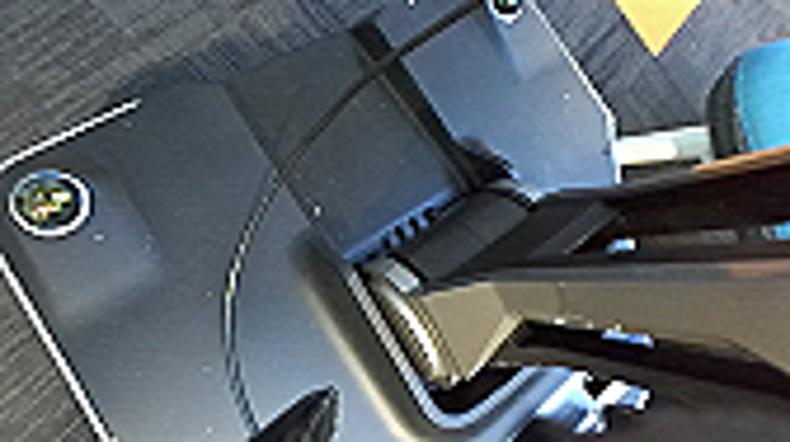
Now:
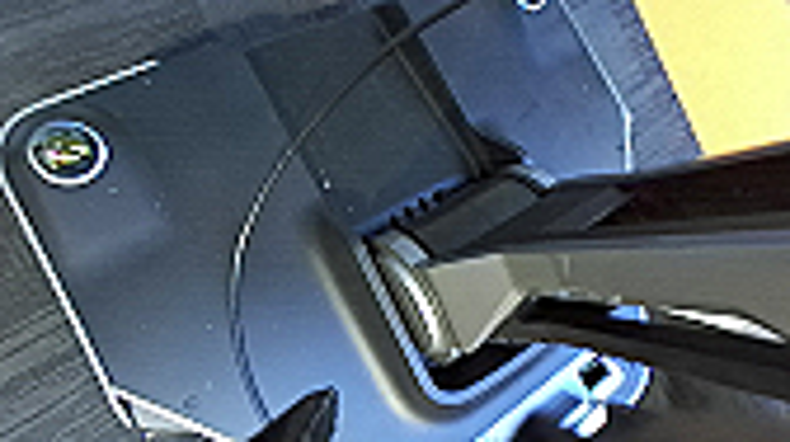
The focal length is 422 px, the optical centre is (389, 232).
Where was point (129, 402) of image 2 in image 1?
out of view
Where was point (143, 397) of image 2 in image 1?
out of view
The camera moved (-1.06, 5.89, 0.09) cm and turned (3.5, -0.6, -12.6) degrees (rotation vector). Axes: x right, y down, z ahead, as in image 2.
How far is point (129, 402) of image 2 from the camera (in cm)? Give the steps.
In image 1: out of view, so can't triangulate
Depth ≈ 34.6 cm
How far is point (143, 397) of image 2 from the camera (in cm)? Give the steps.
In image 1: out of view, so can't triangulate
Depth ≈ 34.5 cm
